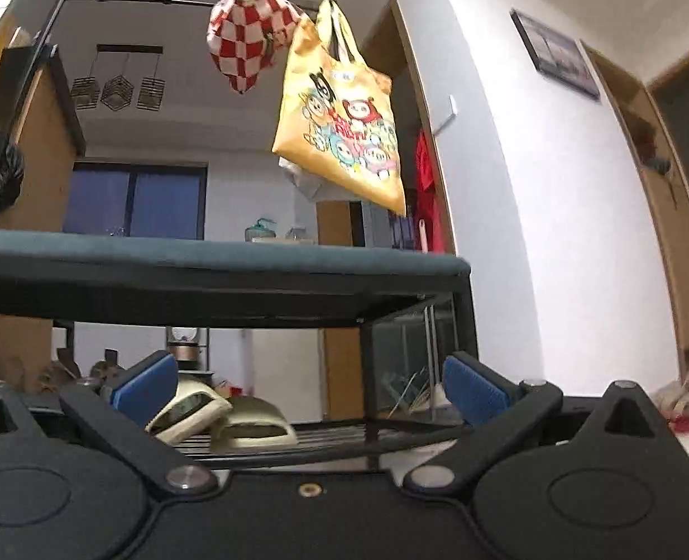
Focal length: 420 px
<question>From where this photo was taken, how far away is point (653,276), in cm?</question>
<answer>145.9 centimetres.</answer>
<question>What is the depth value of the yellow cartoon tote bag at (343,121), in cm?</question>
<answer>76.0 centimetres.</answer>
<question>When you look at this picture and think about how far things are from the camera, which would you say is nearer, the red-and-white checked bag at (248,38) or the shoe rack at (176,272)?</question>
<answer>The shoe rack.</answer>
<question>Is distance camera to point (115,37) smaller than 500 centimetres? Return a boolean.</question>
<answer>True</answer>
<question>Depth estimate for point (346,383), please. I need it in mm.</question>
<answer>2664 millimetres.</answer>
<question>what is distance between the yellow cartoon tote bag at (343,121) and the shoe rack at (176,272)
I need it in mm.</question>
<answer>511 millimetres.</answer>
